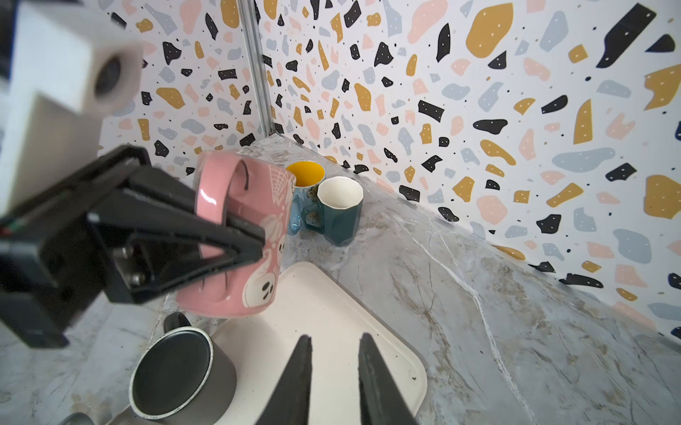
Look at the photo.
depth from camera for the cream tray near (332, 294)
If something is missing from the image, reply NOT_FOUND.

Looks like 0.412 m.

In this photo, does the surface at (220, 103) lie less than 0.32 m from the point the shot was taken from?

nope

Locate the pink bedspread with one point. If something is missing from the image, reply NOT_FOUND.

NOT_FOUND

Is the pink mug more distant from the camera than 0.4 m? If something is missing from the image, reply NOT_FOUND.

nope

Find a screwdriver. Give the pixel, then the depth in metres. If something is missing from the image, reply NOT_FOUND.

NOT_FOUND

